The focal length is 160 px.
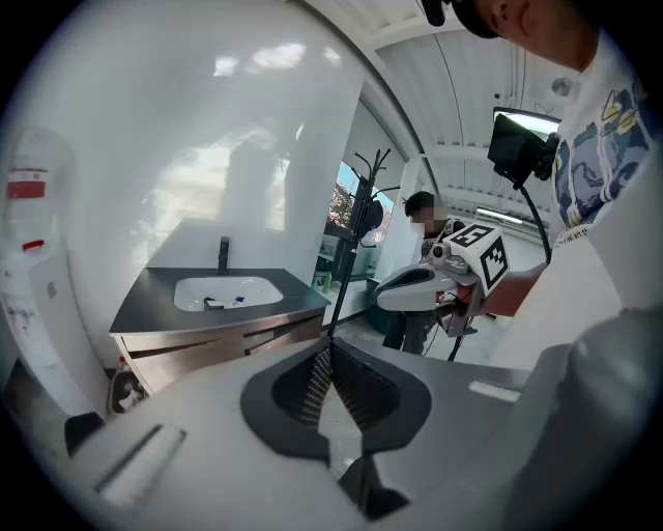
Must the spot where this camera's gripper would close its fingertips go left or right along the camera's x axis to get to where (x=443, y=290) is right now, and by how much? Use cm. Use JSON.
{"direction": "right", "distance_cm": 12.9}

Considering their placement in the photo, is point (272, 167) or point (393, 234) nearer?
point (272, 167)

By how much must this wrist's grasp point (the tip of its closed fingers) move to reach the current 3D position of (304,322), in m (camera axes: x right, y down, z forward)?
(-0.130, 0.197, 0.532)

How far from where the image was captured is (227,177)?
63.4 cm

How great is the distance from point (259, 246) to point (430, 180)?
361.9 cm

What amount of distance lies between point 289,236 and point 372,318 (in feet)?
5.301

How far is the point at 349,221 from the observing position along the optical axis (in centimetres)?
186.4

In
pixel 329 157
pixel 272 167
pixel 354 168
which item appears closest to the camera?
pixel 272 167

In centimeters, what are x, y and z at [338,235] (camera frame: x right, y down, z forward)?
(6.6, -32.1, 177.7)

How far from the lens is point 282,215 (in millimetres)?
923

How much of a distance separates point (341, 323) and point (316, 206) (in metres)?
1.463

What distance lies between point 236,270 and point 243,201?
378 mm

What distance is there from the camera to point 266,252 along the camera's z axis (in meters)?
0.928

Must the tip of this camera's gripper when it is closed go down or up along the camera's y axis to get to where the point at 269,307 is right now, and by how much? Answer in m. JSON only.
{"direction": "down", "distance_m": 0.112}

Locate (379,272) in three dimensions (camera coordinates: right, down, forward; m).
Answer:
(0.787, 0.142, 2.541)

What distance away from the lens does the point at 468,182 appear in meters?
2.484

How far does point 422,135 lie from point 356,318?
282.8cm

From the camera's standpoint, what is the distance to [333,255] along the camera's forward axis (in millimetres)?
2019

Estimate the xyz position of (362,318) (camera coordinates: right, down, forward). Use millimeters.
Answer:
(432, 808, 2192)

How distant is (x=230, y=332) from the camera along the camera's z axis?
407 mm

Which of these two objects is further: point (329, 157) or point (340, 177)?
point (340, 177)

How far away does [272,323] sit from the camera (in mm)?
515

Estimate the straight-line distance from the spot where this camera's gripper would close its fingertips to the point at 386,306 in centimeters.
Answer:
9.4

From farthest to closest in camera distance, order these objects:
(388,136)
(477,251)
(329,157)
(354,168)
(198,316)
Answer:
1. (388,136)
2. (354,168)
3. (329,157)
4. (198,316)
5. (477,251)

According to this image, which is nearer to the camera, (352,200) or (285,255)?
(285,255)

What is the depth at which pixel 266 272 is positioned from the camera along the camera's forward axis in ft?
2.957

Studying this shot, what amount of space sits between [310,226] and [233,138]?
0.716 meters
